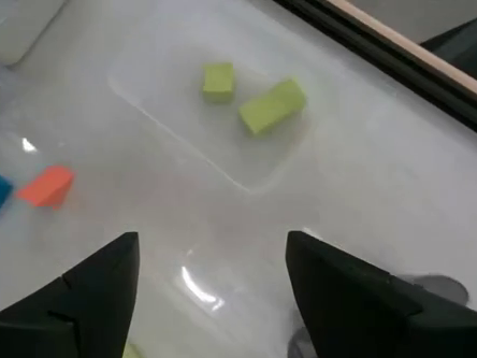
**Question:** I need the width of the yellow-green brick seen at (219,82). [mm] A rough figure will do.
**Answer:** ~28 mm.

**Question:** I want to know how far the yellow-green brick seen at (219,82) is from the camera. [mm] A rough figure will do.
**Answer:** ~344 mm.

